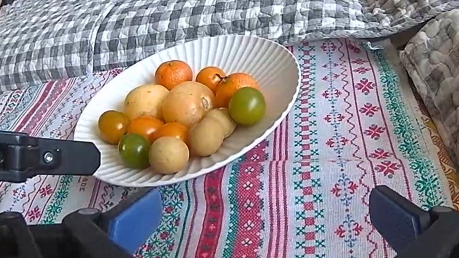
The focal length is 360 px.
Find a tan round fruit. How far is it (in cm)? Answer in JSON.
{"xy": [169, 154], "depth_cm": 23.4}
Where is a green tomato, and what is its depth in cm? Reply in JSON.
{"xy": [247, 102], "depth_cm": 27.2}
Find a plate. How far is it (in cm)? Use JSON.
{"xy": [266, 60], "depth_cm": 34.5}
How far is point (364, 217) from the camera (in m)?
0.218
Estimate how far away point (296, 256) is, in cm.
20.8
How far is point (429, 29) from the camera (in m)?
0.314
